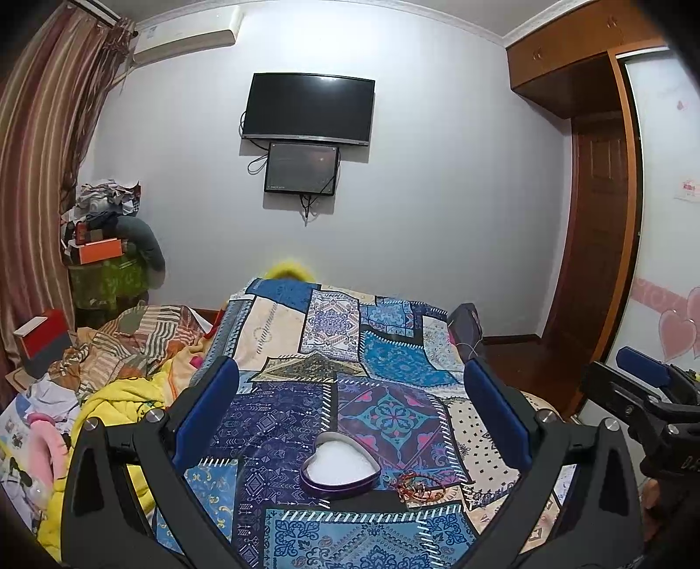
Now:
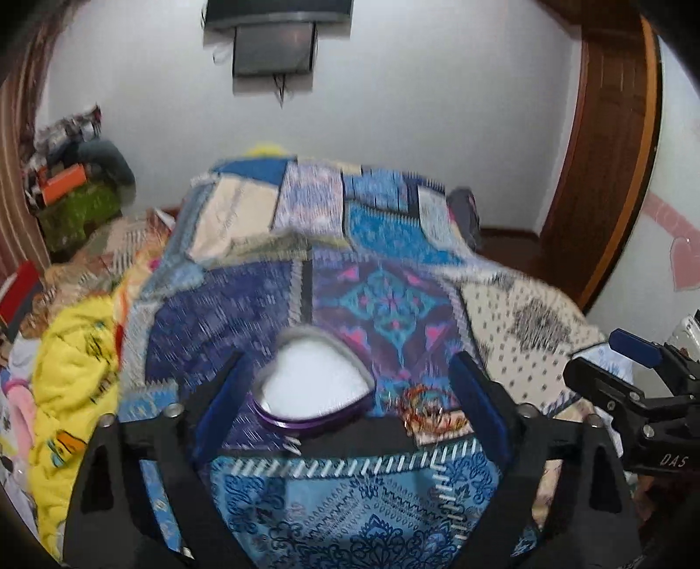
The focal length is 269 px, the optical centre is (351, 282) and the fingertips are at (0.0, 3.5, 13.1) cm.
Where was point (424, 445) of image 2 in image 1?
[412, 508]
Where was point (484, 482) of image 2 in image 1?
[454, 532]
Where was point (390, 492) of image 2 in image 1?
[388, 533]
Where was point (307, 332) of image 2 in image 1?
[335, 437]
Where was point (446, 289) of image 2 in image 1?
[436, 407]
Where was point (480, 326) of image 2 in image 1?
[460, 433]
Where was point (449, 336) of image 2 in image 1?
[435, 441]
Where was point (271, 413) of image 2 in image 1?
[313, 481]
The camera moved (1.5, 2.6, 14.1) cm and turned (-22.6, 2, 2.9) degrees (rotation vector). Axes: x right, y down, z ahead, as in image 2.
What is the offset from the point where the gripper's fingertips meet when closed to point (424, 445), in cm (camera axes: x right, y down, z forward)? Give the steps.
Match in image 1: (412, 508)
Lens distortion: too large to triangulate
Estimated depth ≈ 19.5 cm
Right of the camera ≈ 6.3 cm
Down from the camera ≈ 14.0 cm
Offset = (right, down, depth) - fingertips = (6.3, 14.0, 19.5) - (0.0, 3.5, 13.1) = (6.3, 10.5, 6.4) cm
Between the fingers? no
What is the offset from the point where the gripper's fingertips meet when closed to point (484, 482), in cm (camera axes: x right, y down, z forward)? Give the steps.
Match in image 1: (454, 532)
Lens distortion: too large to triangulate
Estimated depth ≈ 16.0 cm
Right of the camera ≈ 11.4 cm
Down from the camera ≈ 17.1 cm
Offset = (right, down, depth) - fingertips = (11.4, 17.1, 16.0) - (0.0, 3.5, 13.1) = (11.4, 13.6, 2.9) cm
Between the fingers? no
